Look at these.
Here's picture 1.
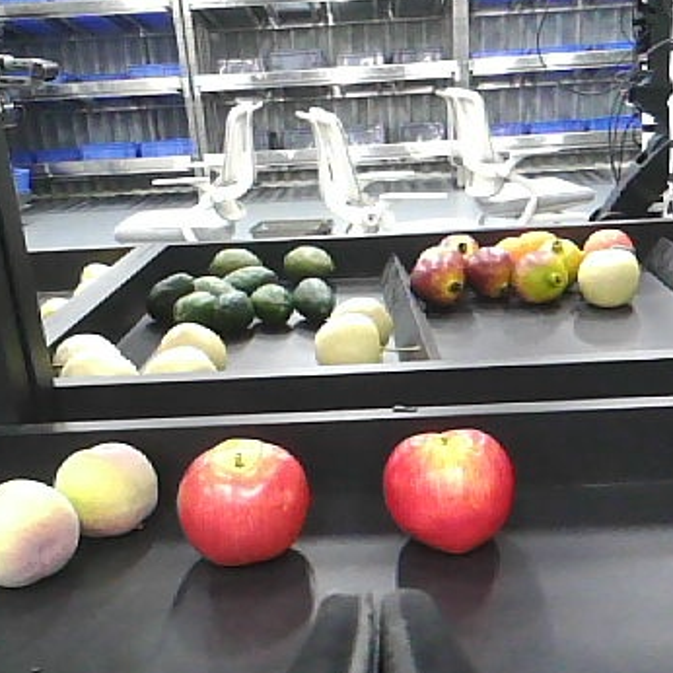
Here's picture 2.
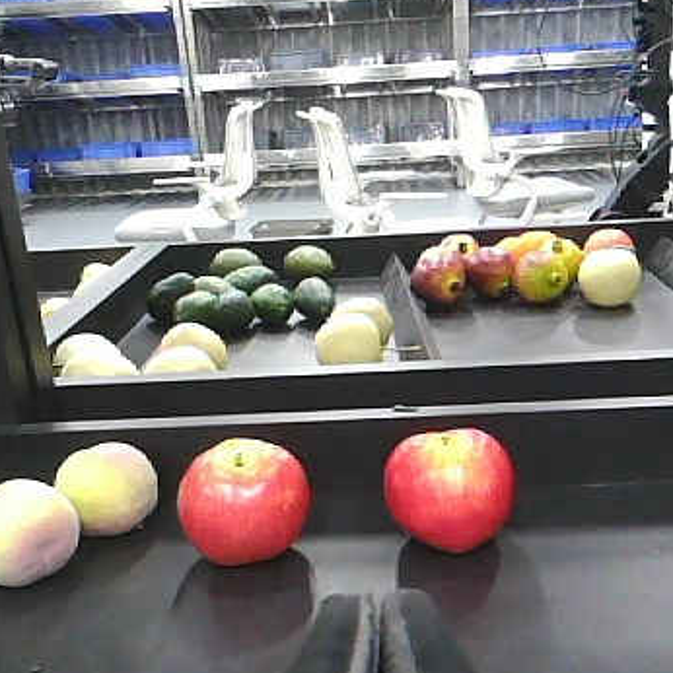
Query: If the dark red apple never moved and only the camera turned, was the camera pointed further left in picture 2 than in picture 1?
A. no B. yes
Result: B. yes
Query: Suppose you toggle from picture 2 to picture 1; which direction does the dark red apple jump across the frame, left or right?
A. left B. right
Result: A. left
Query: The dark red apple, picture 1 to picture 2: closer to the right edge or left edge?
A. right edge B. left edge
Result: A. right edge
